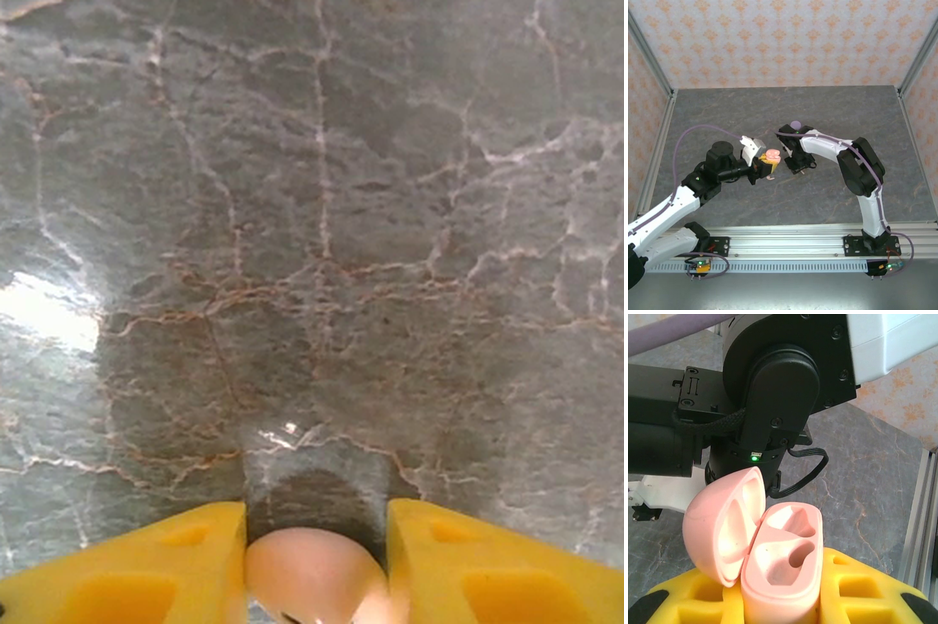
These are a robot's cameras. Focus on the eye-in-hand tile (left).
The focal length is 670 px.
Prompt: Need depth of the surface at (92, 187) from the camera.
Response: Roughly 7.2 cm

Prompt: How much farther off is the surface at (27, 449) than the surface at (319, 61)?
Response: Roughly 2.1 cm

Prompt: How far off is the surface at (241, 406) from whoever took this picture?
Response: Roughly 8.5 cm

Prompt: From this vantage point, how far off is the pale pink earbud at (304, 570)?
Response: Roughly 8.9 cm

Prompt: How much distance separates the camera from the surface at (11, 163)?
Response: Roughly 7.1 cm

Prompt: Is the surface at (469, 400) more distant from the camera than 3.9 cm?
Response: Yes

